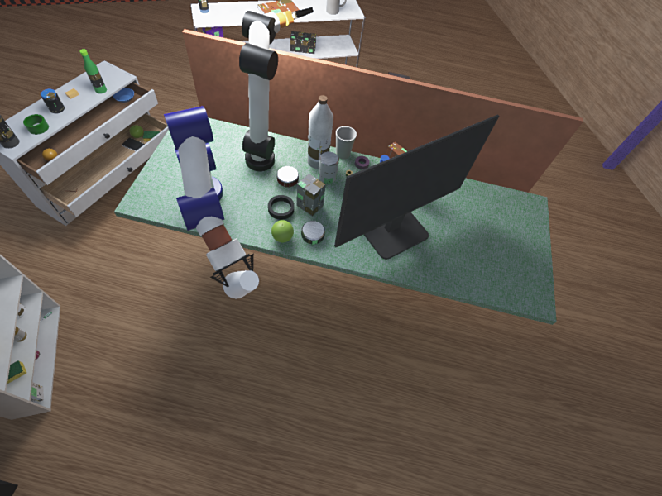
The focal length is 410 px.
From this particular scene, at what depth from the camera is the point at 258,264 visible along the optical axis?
7.757ft

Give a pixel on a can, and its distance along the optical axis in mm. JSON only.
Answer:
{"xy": [313, 232], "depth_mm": 1449}

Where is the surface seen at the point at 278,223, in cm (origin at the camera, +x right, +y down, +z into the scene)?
(-18.3, -8.5, 141.4)

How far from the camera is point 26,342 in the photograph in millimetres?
1841

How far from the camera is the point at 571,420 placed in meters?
2.050

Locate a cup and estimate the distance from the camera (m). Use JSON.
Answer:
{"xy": [344, 145], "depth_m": 1.620}

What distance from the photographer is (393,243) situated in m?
1.485

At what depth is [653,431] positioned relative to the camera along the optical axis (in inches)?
81.01

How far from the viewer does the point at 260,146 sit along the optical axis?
1533 mm

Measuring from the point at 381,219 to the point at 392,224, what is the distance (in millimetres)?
126

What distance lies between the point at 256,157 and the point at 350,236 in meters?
0.541

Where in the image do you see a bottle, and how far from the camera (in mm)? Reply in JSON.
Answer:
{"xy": [319, 131], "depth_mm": 1492}

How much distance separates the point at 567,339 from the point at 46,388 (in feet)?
8.842

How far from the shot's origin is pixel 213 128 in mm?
1729

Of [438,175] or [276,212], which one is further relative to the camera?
[276,212]

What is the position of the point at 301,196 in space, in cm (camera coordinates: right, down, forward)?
(-10.7, -18.9, 148.0)

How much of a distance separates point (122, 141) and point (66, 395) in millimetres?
1455

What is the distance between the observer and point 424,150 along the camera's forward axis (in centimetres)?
114.8

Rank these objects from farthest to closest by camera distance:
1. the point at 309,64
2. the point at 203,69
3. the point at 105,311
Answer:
the point at 105,311, the point at 203,69, the point at 309,64

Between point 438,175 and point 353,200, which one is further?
point 438,175
